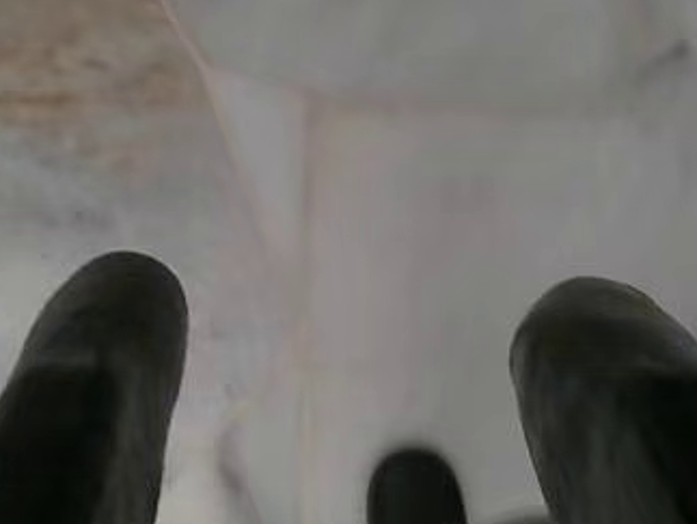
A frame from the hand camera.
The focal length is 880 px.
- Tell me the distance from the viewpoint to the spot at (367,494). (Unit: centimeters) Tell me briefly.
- It's 62.9 cm away.
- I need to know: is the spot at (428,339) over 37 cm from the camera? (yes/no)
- yes
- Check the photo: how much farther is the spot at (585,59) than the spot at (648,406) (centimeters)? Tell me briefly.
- Close to 57.1 cm.
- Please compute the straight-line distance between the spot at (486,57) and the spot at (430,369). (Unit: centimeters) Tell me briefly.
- That's roughly 23.1 cm.
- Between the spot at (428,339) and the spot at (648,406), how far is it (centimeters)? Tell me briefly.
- Roughly 56.3 cm.
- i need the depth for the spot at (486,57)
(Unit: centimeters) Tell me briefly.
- It's roughly 64.3 cm from the lens.
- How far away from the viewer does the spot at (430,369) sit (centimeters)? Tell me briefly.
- It's 63.4 cm away.
